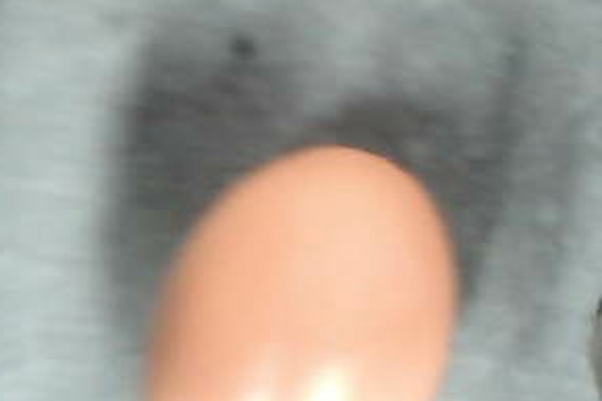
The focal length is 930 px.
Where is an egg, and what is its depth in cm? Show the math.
Position in the image: (308, 300)
Edge pixels: (154, 320), (443, 374)
Size in pixels = √((443 - 154)² + (374 - 320)²) = 294 px
Actual size ≈ 4.4 cm
Distance from the camera = focal length · actual size / size in pixels = 930 · 4.4 / 294 = 13.9 cm
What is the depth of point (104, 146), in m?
0.169
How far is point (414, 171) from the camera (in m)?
0.163
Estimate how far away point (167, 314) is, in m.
0.141
